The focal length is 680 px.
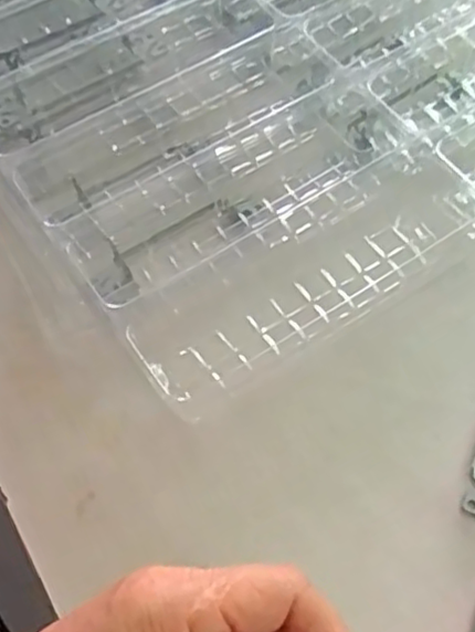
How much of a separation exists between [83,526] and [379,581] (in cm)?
13.3

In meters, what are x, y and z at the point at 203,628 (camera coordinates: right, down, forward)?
(-0.011, 0.102, 0.214)

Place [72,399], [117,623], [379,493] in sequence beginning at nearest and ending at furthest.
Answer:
[117,623] → [379,493] → [72,399]

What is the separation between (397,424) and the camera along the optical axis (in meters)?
0.312

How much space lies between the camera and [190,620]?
0.698 feet

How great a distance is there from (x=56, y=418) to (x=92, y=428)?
0.79 inches

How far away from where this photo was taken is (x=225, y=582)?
0.223m

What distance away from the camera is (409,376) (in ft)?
1.054

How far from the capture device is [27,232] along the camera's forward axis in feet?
1.207

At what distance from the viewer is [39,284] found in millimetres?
361

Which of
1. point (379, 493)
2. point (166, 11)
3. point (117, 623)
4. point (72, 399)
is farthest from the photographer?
point (166, 11)

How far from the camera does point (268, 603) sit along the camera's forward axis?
0.724ft

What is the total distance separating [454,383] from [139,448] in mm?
154

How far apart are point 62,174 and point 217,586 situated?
241mm

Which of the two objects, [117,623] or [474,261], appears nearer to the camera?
[117,623]

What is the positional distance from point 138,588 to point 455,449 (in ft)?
0.534

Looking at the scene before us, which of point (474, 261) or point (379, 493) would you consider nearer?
point (379, 493)

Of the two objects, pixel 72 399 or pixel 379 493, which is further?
pixel 72 399

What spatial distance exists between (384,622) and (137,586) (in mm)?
114

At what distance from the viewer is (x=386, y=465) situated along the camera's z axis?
0.304 metres

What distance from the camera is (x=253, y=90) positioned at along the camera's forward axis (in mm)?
395

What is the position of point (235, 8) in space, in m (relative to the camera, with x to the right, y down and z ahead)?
(0.000, -0.178, 0.417)

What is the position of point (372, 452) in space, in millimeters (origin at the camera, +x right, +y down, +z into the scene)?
(63, 64, 306)
